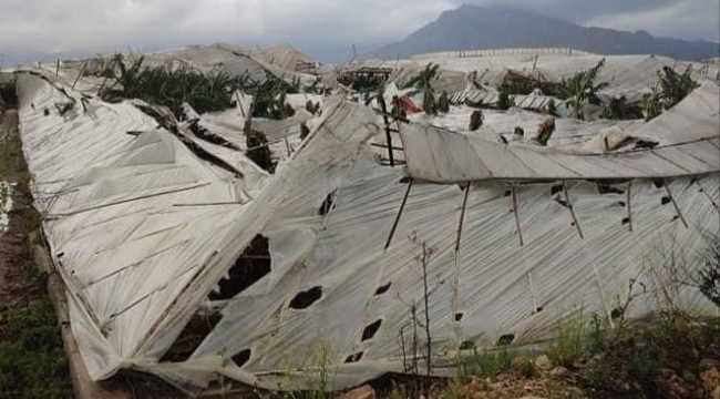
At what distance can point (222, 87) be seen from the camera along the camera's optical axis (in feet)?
62.3

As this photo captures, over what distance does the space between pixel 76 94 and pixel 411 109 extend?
7252 mm

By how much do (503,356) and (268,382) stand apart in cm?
148

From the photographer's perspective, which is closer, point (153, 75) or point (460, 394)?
point (460, 394)

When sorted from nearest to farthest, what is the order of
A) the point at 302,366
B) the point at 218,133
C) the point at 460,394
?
the point at 460,394
the point at 302,366
the point at 218,133

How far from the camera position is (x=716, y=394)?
10.4 ft

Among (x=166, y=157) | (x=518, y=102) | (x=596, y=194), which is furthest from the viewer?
(x=518, y=102)

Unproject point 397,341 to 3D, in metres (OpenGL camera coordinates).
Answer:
(0.25, -0.95, -4.64)

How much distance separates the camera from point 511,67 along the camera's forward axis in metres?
28.7

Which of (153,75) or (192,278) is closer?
(192,278)

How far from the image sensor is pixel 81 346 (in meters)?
4.84

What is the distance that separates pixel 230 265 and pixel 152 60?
83.5 feet

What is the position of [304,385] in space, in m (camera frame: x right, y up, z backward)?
(-0.35, -1.16, -4.35)

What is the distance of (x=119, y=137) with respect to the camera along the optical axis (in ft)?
32.3

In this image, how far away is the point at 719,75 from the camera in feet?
56.2

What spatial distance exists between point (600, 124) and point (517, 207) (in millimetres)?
7450

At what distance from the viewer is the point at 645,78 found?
73.6 ft

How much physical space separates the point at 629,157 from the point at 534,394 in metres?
3.02

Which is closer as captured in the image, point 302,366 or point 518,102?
point 302,366

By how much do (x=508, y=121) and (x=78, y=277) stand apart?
9.33 meters

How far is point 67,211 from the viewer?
765 centimetres

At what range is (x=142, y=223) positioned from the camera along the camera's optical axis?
6340 mm

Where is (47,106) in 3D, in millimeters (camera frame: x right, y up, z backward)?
(-6984, 2064, -15523)
